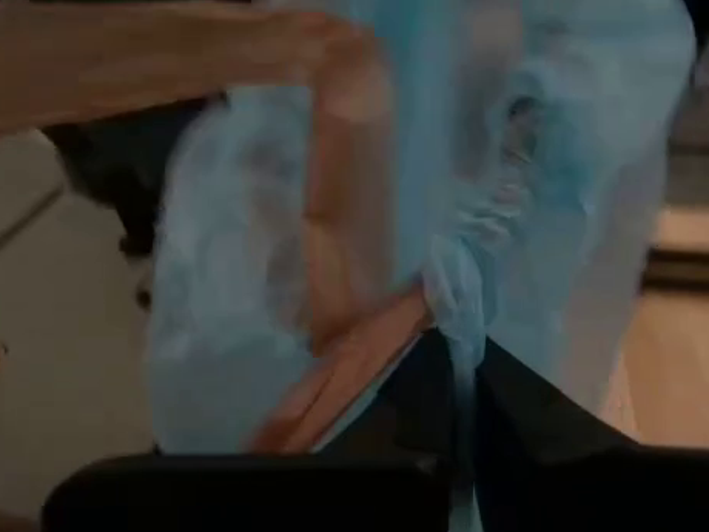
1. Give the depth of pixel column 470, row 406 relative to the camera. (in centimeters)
8.3 cm
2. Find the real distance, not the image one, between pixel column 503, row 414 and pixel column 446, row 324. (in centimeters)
2.8 cm
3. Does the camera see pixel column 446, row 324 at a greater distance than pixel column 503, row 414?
yes
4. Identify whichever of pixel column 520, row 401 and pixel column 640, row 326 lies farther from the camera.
pixel column 640, row 326
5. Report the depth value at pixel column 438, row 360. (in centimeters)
8.5 cm
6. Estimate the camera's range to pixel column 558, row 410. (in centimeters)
6.5 cm
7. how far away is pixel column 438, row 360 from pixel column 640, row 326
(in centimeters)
69.3 cm
